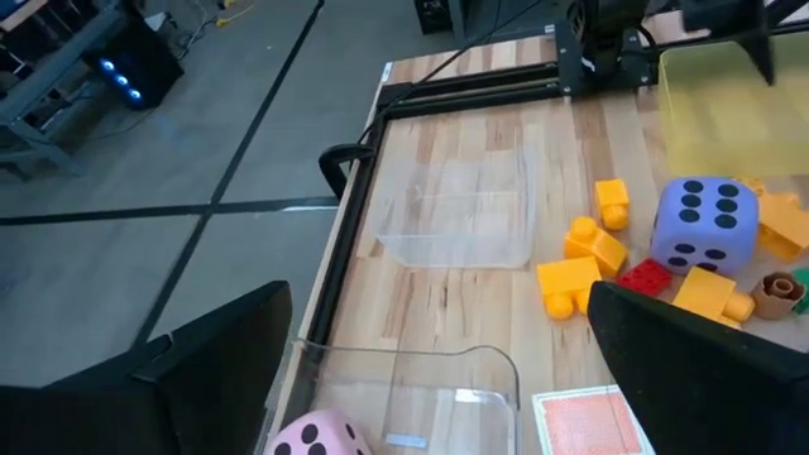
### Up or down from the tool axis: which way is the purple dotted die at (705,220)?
Down.

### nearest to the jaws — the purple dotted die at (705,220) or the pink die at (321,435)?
The pink die.

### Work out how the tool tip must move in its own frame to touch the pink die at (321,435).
Left: 3.5 inches; down: 9.6 inches; forward: 7.4 inches.

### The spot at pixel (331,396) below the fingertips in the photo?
Yes.

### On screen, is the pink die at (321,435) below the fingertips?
Yes.

